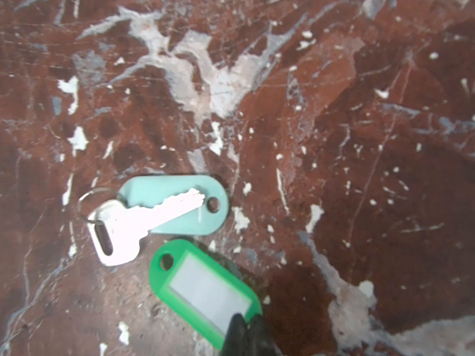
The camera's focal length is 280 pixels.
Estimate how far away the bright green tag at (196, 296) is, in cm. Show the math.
Actual size ~ 2.4 cm
Opposite edges: (180, 315), (222, 267)
Size in pixels = sqrt((222 - 180)**2 + (315 - 267)**2) = 64 px
Depth = focal length * actual size / size in pixels = 280 * 2.4 / 64 = 10.5 cm
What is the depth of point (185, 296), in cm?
10.9
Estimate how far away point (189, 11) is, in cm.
12.1
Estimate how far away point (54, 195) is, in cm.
13.0
